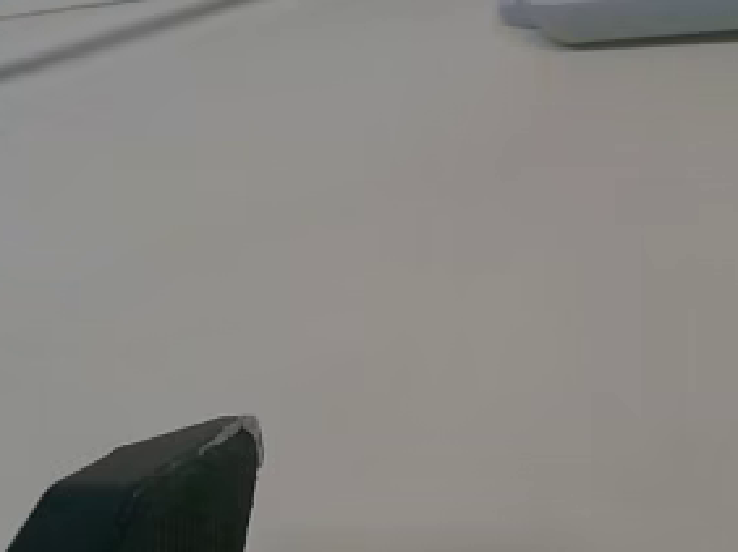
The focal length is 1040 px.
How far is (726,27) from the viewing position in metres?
0.19

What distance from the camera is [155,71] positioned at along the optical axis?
0.25 m

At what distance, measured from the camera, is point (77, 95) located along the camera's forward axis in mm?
252

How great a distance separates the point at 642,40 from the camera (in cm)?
20.0
